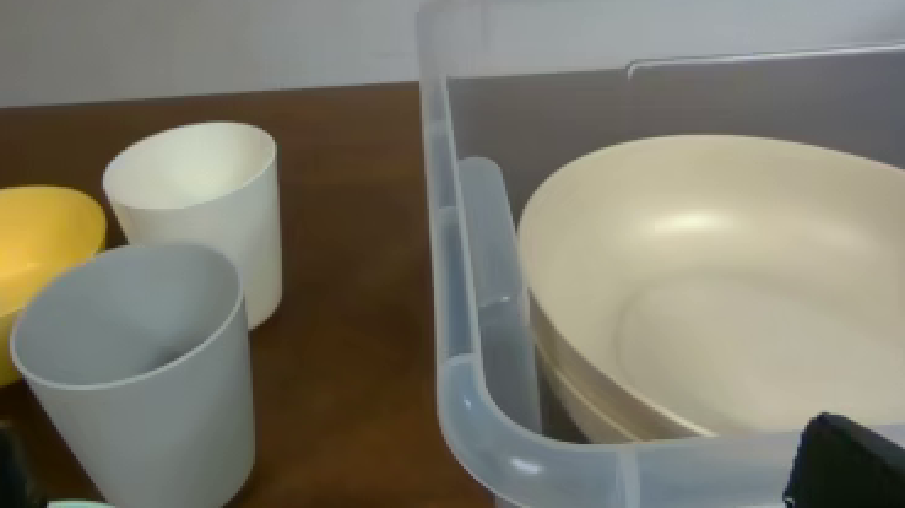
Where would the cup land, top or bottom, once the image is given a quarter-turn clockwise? Top.
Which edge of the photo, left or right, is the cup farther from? Right.
